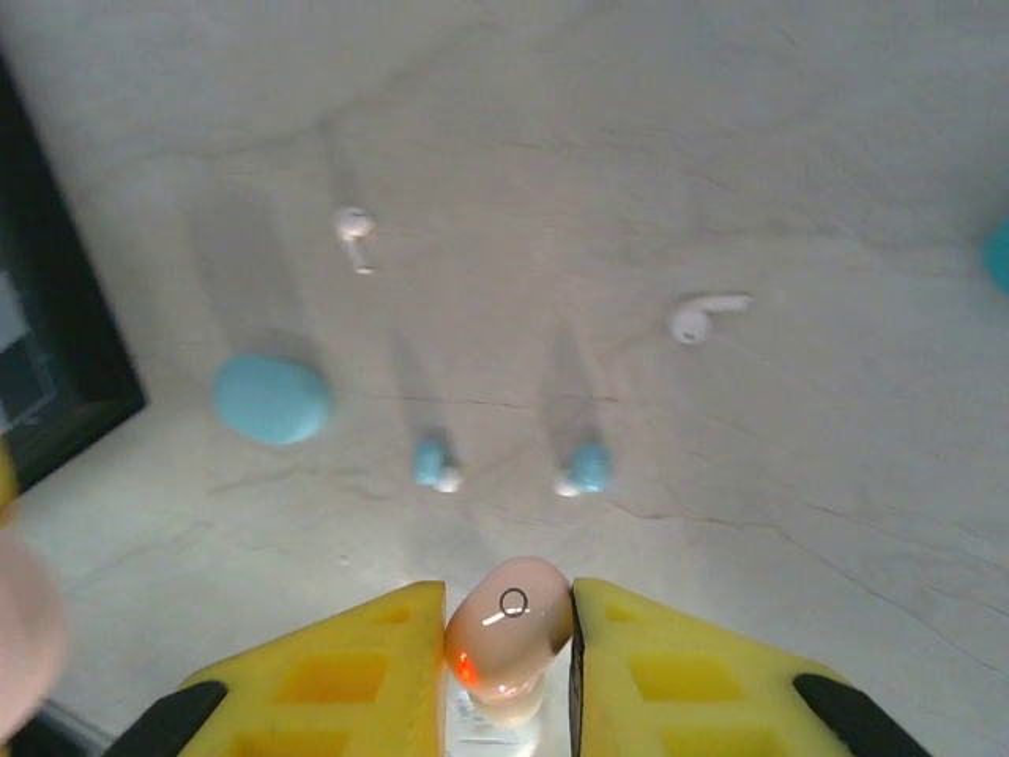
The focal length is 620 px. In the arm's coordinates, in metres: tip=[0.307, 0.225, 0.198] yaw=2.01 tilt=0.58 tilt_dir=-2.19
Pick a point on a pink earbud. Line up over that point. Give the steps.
Pink earbud: pixel (508, 623)
Where the gripper would land: (507, 614)
Gap right in the image ≈ 0.004 m
Gap up in the image ≈ 0.003 m
Image right, in the arm's axes = (cos(yaw), sin(yaw)) = (cos(2.01), sin(2.01)) = (-0.425, 0.905)
Image up, in the arm's axes = (-sin(yaw), cos(yaw)) = (-0.905, -0.425)
Move = gap right × image right + gap up × image up = 0.004 × (-0.425, 0.905) + 0.003 × (-0.905, -0.425) = (-0.004, 0.002) m
Target = tip + move = (0.307, 0.225) + (-0.004, 0.002) = (0.303, 0.227) m
Length of the move = √((-0.004)² + 0.002²) = 0.004 m
Already lined up (within 0.02 m)? 0.004 < 0.02, so yes
